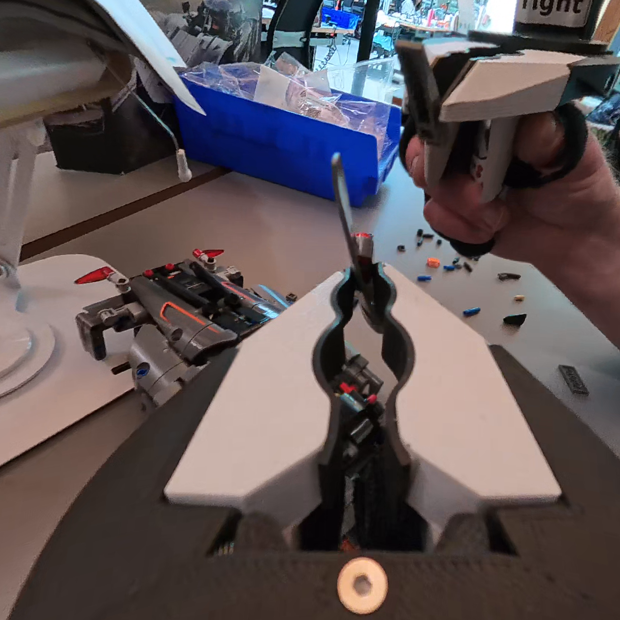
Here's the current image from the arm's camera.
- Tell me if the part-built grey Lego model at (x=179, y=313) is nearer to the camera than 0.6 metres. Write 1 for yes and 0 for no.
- 1
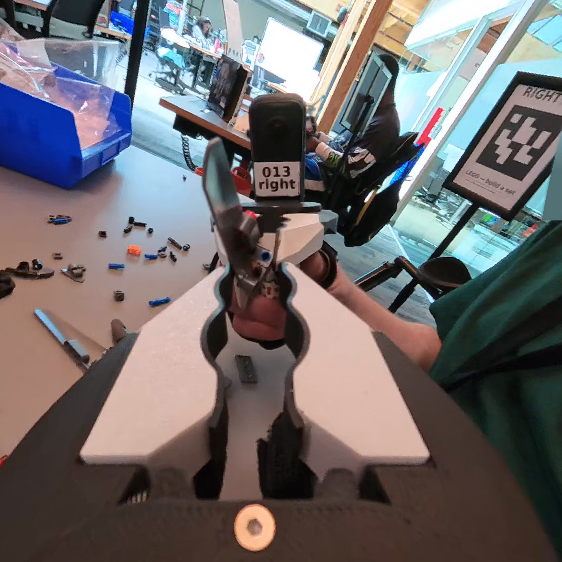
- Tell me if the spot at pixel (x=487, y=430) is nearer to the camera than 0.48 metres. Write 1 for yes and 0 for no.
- 1
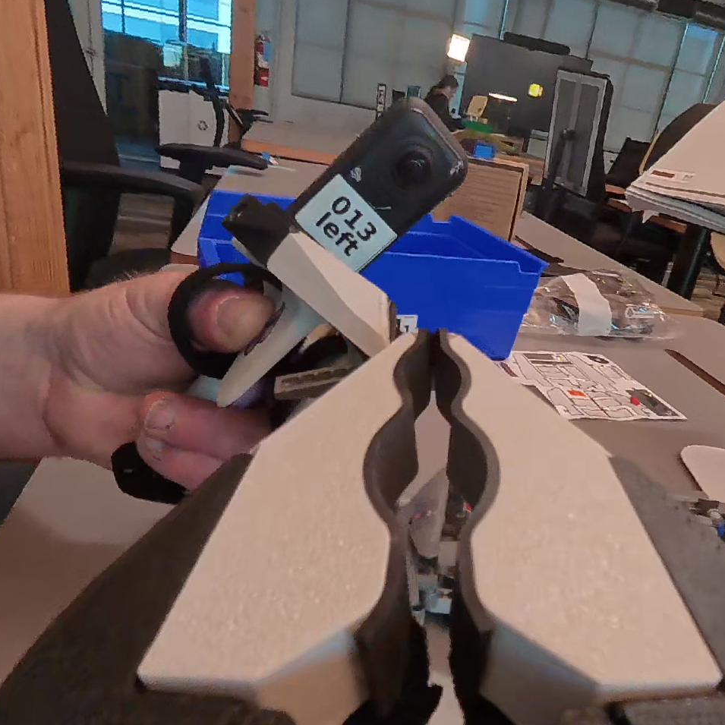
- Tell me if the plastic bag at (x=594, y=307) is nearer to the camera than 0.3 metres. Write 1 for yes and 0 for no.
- 0
